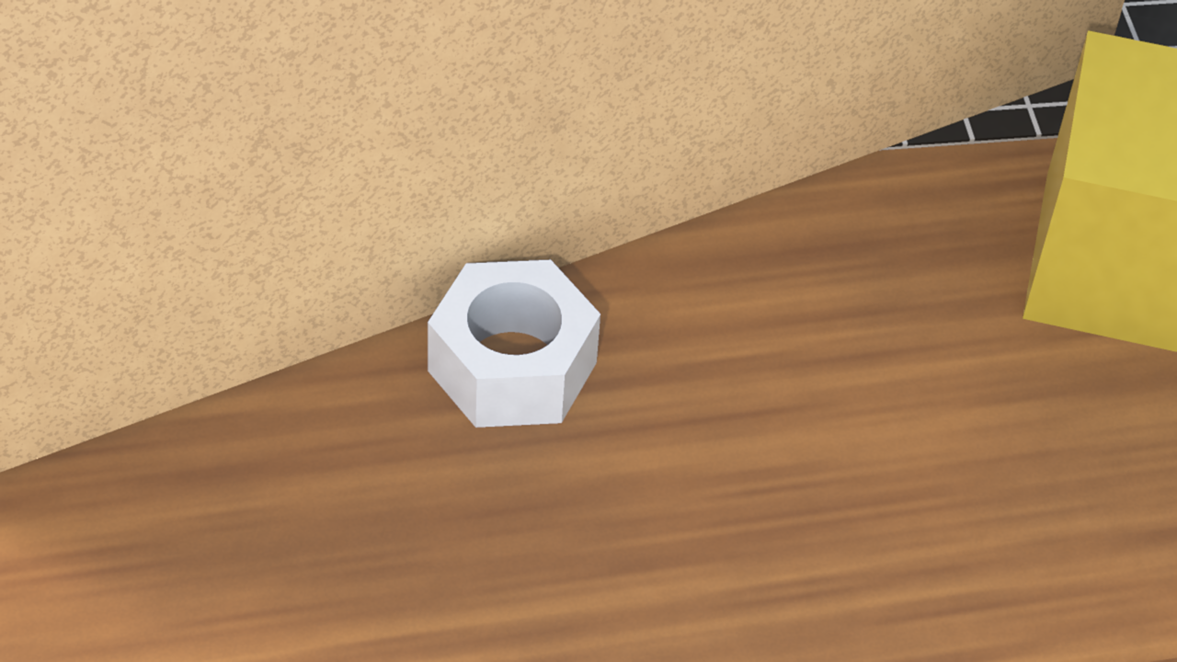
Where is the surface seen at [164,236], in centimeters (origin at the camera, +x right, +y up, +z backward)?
(-8.4, 1.9, -48.3)

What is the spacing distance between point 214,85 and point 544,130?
0.083m

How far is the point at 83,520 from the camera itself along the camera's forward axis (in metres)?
0.506

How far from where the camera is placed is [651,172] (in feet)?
1.789

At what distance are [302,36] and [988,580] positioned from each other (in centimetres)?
18.0

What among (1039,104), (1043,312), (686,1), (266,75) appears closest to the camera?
(266,75)

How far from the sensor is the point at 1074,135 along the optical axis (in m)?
0.526

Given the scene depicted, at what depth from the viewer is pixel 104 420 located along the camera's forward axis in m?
0.515

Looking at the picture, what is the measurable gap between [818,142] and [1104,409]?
0.297ft

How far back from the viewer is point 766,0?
521mm

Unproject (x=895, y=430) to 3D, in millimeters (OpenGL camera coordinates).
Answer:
(66, -22, -531)

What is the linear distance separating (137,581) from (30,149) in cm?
9.8

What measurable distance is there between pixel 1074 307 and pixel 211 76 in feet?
0.669

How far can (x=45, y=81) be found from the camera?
0.438 m

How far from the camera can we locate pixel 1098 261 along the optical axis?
53.4 centimetres

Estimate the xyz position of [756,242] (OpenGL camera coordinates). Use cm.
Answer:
(3.9, 2.0, -56.4)

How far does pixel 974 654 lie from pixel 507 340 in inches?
4.87

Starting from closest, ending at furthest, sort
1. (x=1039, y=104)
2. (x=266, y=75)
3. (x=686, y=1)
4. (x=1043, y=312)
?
(x=266, y=75)
(x=686, y=1)
(x=1043, y=312)
(x=1039, y=104)

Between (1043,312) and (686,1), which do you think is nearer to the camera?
(686,1)

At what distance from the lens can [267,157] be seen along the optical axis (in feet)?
1.577

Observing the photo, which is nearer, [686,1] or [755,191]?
[686,1]

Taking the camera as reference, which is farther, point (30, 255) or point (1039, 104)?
point (1039, 104)

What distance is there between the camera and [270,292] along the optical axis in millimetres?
511
